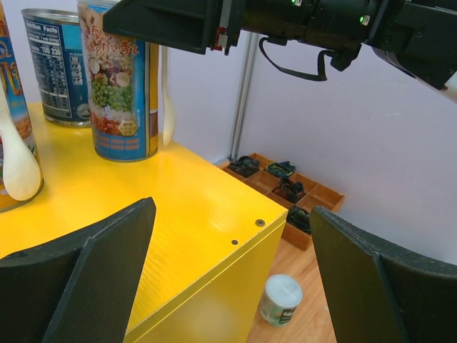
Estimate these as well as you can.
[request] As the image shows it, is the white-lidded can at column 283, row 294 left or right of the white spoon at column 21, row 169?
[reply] right
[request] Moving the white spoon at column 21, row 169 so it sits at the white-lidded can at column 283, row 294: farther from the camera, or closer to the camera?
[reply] farther
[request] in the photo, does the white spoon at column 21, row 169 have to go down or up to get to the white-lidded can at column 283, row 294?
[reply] down
